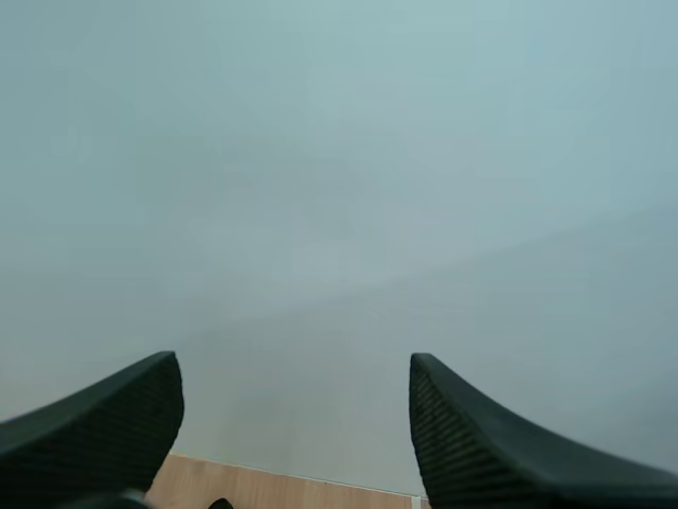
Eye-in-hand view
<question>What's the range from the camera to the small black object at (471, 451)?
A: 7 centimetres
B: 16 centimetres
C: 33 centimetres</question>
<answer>A</answer>
